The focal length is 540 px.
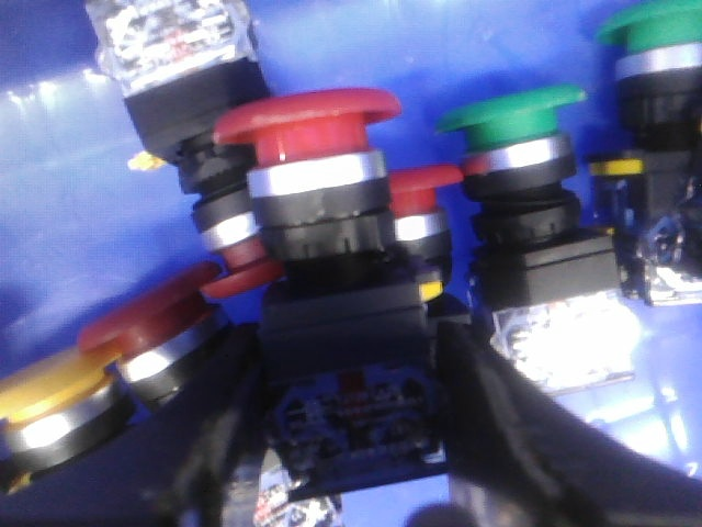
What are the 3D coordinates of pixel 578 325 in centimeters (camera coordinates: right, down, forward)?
(5.7, 2.2, 13.6)

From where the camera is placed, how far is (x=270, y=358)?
105mm

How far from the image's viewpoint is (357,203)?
104mm

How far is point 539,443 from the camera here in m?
0.071

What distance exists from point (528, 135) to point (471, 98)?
0.033 meters

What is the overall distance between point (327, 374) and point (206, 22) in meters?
0.085

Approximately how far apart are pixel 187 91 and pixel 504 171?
78 mm

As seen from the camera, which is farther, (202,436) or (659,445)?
(659,445)

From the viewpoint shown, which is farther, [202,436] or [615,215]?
[615,215]

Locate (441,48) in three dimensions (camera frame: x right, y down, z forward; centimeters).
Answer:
(2.6, -5.6, 15.9)

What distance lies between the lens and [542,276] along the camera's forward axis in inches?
5.26

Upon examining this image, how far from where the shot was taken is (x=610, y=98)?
6.32 inches

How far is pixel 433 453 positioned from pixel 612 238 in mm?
70

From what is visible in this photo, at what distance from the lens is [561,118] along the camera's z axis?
15.9 centimetres

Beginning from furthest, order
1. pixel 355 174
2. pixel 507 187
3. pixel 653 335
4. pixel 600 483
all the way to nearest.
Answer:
1. pixel 653 335
2. pixel 507 187
3. pixel 355 174
4. pixel 600 483

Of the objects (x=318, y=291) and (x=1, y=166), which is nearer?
(x=318, y=291)

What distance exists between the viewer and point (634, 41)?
0.461ft

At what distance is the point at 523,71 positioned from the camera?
6.27 inches

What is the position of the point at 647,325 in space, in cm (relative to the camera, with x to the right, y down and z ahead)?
(8.9, 2.6, 16.4)

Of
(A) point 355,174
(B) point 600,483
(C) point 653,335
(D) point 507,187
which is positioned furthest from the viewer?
(C) point 653,335

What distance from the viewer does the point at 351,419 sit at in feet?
0.354

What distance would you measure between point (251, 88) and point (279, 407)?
0.243 feet

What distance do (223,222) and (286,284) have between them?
1.05 inches
